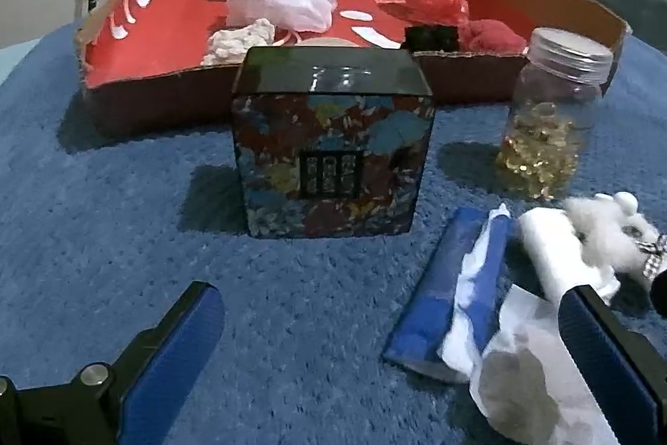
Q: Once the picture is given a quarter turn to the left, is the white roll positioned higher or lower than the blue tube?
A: higher
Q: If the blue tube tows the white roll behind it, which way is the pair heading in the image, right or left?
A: left
